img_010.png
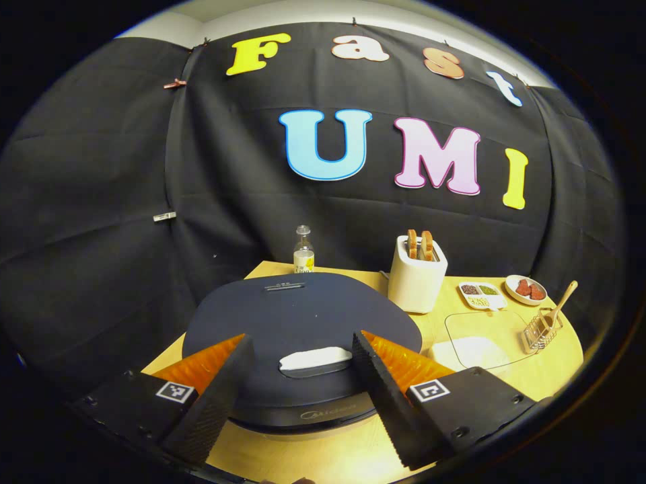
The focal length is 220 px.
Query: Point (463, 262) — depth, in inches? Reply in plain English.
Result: It's about 28.6 inches away.
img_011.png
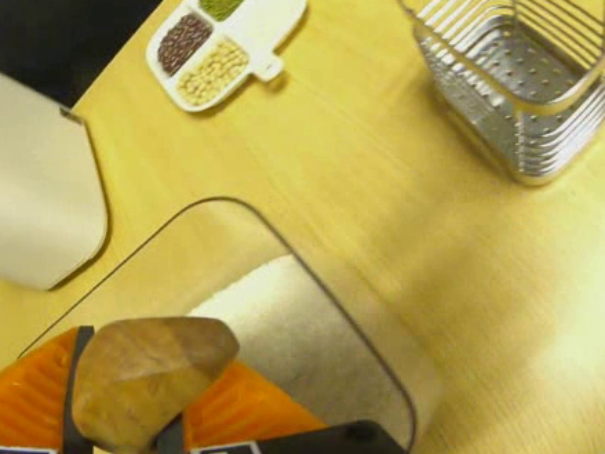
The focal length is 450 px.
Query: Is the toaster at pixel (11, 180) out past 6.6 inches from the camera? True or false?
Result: true
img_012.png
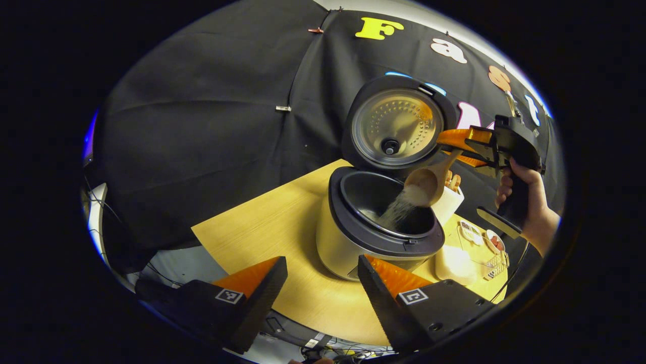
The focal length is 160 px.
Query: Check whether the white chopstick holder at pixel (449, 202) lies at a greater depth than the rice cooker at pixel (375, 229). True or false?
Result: true
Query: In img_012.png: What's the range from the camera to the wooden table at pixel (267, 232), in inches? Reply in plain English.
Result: About 12.3 inches from the camera.
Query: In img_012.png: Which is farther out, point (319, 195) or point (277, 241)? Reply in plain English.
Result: point (319, 195)
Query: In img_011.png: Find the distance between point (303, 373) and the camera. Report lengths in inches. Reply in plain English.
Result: Somewhere near 10.2 inches.
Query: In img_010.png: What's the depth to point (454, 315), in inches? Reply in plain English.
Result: About 18.3 inches.
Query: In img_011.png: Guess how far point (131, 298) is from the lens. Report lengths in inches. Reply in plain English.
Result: 13.5 inches from the camera.
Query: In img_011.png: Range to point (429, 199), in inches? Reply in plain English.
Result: Somewhere near 10.5 inches.
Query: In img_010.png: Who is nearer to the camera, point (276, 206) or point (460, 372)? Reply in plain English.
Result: Closer: point (460, 372)
